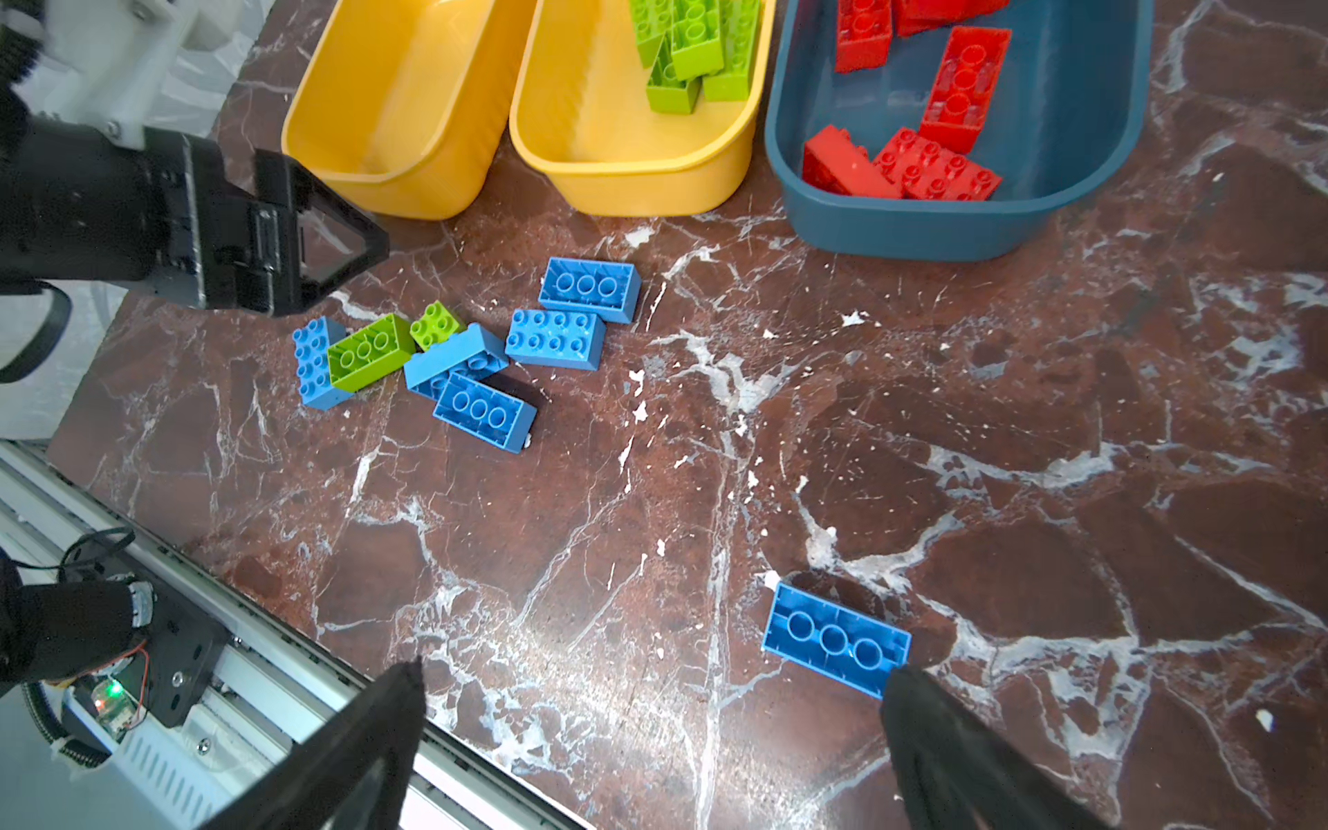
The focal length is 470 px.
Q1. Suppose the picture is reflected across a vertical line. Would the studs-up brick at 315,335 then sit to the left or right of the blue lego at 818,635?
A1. right

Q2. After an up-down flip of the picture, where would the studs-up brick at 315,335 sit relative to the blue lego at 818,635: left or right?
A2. left

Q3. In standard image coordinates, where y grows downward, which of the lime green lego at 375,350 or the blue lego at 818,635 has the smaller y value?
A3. the lime green lego

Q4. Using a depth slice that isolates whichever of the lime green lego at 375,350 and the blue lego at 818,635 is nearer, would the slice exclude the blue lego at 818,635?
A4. no

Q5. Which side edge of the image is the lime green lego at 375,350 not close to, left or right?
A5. right

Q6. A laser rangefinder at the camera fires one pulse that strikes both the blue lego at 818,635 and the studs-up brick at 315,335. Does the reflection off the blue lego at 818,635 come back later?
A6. no

